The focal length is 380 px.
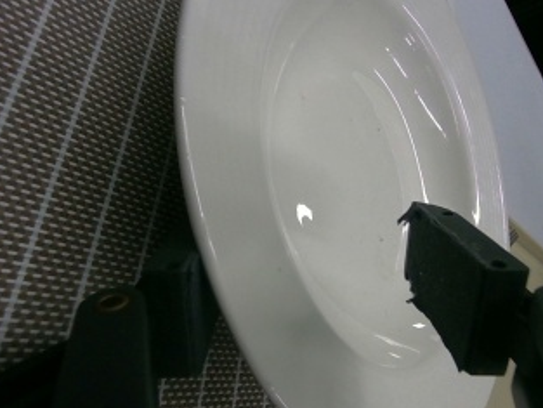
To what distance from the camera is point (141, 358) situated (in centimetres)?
5.2

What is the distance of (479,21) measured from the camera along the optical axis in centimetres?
36.3

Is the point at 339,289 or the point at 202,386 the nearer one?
the point at 202,386

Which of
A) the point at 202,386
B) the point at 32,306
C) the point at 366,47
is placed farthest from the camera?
the point at 366,47

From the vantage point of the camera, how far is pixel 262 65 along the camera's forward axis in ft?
0.339

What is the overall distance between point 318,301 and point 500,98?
1.184 ft

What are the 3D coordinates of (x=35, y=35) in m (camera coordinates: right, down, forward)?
(-0.054, -0.039, 0.089)

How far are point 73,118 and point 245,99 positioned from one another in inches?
1.63

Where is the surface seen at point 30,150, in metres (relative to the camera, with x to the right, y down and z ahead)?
(-0.053, -0.012, 0.085)

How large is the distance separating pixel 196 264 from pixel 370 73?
14.3 centimetres

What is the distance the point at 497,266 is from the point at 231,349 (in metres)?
0.078

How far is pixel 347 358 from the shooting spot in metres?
0.113

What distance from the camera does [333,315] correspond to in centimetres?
13.1

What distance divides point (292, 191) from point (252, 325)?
0.200 ft

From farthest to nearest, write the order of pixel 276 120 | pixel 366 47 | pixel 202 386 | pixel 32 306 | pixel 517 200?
pixel 517 200 > pixel 366 47 > pixel 276 120 > pixel 202 386 > pixel 32 306

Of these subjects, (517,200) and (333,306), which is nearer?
(333,306)

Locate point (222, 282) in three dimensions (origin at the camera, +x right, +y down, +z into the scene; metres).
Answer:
(-0.009, 0.015, 0.071)

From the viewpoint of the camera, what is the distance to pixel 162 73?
0.366 feet

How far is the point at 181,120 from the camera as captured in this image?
7.4cm

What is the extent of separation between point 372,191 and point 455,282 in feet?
0.322

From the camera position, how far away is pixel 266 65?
0.352 feet

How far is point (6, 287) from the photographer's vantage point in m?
0.079

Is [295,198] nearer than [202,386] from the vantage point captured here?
No
